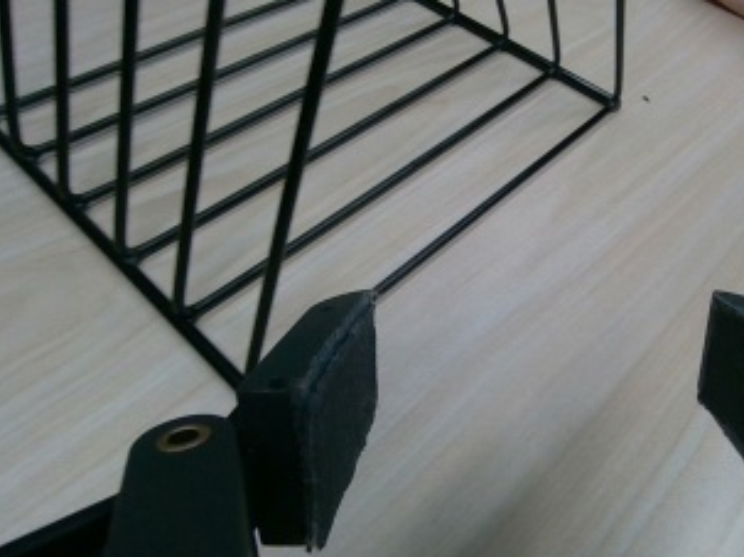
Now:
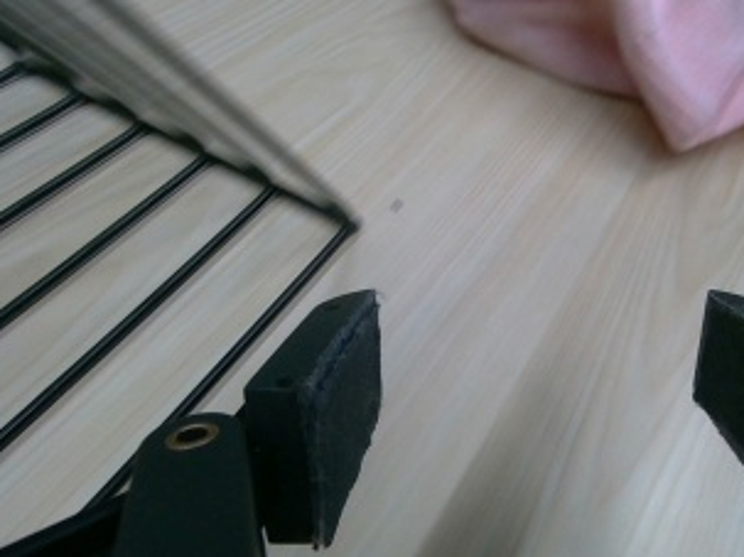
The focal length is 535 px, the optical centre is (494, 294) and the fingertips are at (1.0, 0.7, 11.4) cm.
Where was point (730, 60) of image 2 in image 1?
out of view
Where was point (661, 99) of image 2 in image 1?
out of view
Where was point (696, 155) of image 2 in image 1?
out of view
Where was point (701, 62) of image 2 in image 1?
out of view
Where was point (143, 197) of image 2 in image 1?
[448, 68]
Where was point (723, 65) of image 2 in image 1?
out of view
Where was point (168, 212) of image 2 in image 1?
[466, 80]
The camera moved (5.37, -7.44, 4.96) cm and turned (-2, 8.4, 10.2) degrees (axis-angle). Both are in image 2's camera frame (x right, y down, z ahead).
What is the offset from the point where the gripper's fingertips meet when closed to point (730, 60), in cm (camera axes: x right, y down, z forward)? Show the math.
Same point in image 1: out of view, so can't triangulate
Depth by eye: about 23.8 cm
Right of the camera: about 10.6 cm
Down from the camera: about -10.6 cm
From the fingertips = (right, down, depth) - fingertips = (10.6, -10.6, 23.8) - (1.0, 0.7, 11.4) = (9.6, -11.3, 12.4) cm
Would closing now pinch that exact spot? no
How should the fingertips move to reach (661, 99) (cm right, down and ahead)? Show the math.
Same point in image 1: out of view, so can't triangulate
Depth by eye: about 22.1 cm
Right of the camera = (x - centre x) * depth / focal length = (661 - 494) * 22.1 / 535 = 6.9 cm
Down from the camera = (y - centre y) * depth / focal length = (99 - 294) * 22.1 / 535 = -8.1 cm
From the fingertips = (right, down, depth) - fingertips = (6.9, -8.1, 22.1) - (1.0, 0.7, 11.4) = (5.9, -8.8, 10.7) cm
Would closing now pinch that exact spot? no
